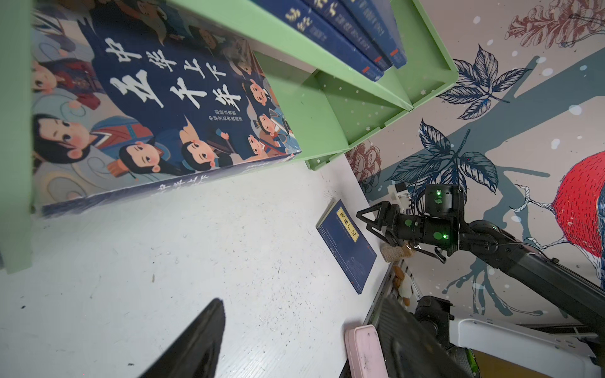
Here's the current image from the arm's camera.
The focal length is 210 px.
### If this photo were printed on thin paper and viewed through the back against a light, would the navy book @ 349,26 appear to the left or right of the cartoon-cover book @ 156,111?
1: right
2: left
2: left

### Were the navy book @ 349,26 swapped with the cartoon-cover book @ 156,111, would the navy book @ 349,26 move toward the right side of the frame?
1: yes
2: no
2: no

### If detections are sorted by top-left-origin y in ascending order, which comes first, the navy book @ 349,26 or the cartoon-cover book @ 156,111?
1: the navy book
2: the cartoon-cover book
1: the navy book

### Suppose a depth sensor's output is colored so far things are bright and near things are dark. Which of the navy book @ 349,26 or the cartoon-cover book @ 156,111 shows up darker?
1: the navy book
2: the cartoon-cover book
1: the navy book

